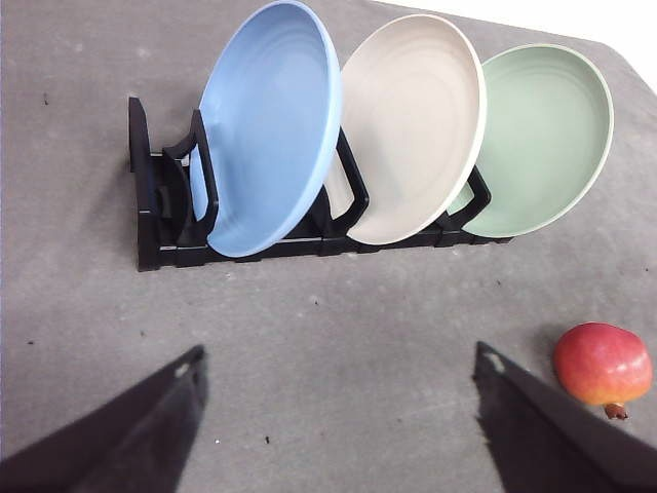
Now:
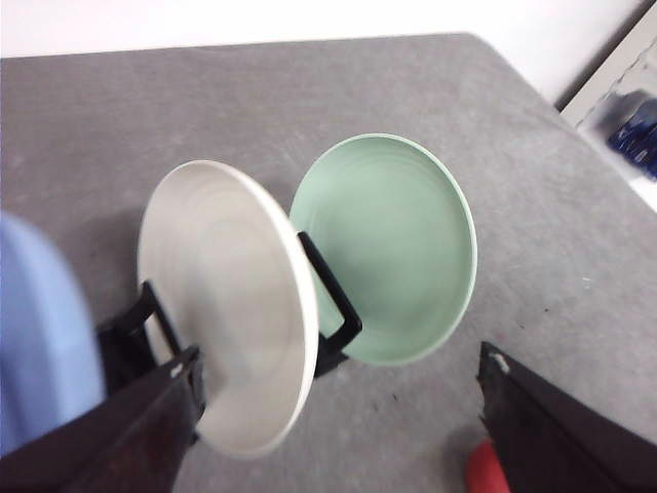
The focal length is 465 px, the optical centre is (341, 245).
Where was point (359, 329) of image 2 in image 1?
[487, 202]
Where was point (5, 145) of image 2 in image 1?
[229, 27]
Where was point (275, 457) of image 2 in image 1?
[396, 286]
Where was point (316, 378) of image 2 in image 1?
[435, 247]
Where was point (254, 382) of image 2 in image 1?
[403, 202]
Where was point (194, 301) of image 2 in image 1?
[362, 145]
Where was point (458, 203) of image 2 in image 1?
[601, 97]
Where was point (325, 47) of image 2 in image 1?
[474, 25]
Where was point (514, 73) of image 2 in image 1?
[643, 86]
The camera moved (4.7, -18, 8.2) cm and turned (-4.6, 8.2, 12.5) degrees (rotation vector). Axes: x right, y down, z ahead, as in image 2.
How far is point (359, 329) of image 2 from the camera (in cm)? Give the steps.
Match in image 1: (487, 202)
Lens distortion: small
Corrected for the turn = (487, 202) rotated by (4.6, -8.2, -12.5) degrees = (402, 143)
Shift in y = 143 - 329 = -186 px
Pixels from centre = 143 - 245 = -102 px
Depth = (focal length * move down - pixels from centre * move ahead) / shift = (465 * (-18) - (-102) * 8.2) / (-186) = (-8370 - (-836.4)) / (-186) = -7533.6 / (-186) = 40.5 cm
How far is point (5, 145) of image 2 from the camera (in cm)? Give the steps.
Match in image 1: (229, 27)
Lens distortion: small
Corrected for the turn = (229, 27) rotated by (4.6, -8.2, -12.5) degrees = (95, 7)
Shift in y = 7 - 145 = -138 px
Pixels from centre = 7 - 245 = -238 px
Depth = (focal length * move down - pixels from centre * move ahead) / shift = (465 * (-18) - (-238) * 8.2) / (-138) = (-8370 - (-1951.6)) / (-138) = -6418.4 / (-138) = 46.5 cm
